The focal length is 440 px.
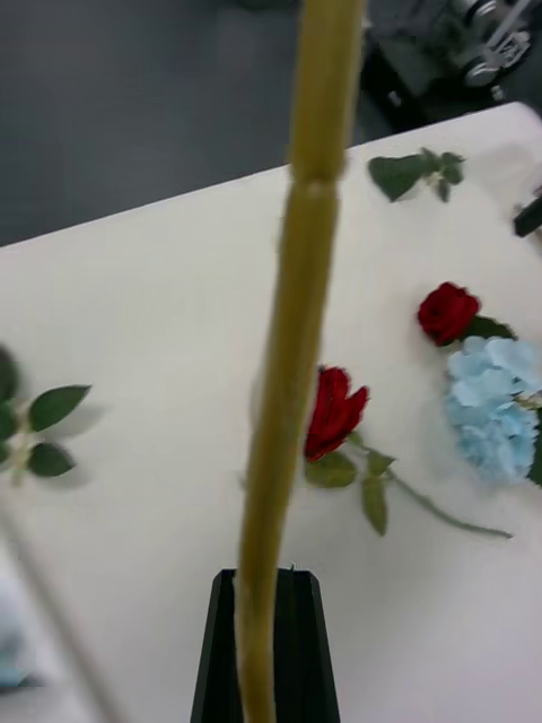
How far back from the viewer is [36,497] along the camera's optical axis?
1.167 feet

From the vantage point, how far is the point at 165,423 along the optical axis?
0.42 metres

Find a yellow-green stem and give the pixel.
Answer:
[299, 305]

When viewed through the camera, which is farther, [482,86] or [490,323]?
[482,86]

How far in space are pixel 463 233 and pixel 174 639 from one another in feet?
2.31

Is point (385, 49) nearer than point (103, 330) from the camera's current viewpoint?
No

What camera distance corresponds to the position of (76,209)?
4.760ft

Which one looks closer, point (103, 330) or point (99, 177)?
point (103, 330)

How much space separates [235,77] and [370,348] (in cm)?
198.4

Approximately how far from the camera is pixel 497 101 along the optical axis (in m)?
2.38

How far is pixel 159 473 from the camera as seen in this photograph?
1.306ft

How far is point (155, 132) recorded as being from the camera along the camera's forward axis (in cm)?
170.9

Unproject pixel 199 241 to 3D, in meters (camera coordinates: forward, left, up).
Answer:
(0.523, 0.082, 0.143)

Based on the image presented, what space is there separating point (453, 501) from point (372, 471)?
110 millimetres

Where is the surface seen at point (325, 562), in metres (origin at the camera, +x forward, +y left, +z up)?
(0.419, -0.054, -0.190)

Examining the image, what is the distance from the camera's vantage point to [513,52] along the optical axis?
208.9 cm

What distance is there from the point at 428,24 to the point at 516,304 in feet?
10.12

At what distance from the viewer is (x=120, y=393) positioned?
41.5cm
